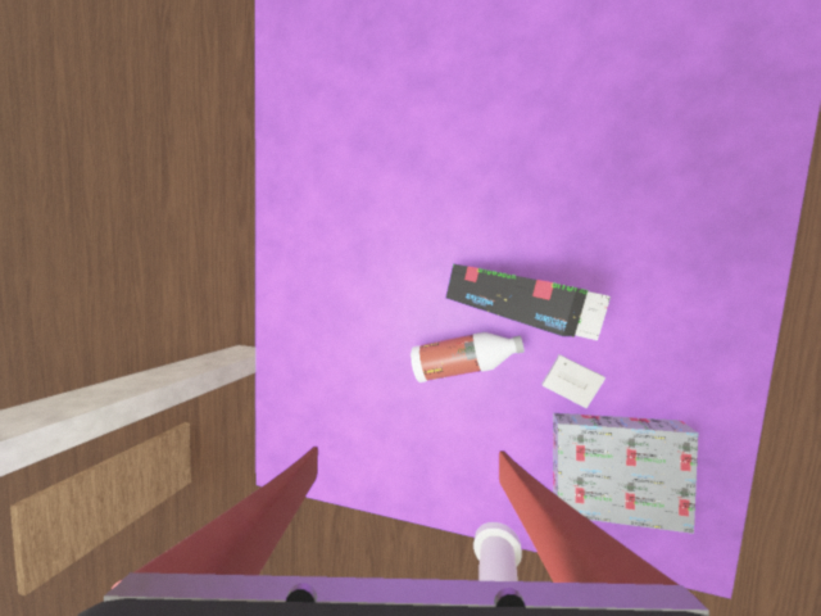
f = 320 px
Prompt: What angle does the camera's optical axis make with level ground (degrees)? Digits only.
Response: 75

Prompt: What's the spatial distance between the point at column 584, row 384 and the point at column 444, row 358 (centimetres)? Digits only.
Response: 25

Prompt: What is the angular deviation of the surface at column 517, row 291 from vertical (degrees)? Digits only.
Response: 51

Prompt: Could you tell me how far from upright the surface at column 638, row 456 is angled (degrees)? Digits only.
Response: 90

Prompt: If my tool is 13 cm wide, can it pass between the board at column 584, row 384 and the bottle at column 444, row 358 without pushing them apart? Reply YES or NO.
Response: NO

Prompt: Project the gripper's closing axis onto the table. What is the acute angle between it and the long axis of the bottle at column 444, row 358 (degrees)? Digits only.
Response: 16

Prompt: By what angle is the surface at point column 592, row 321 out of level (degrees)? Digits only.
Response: 0

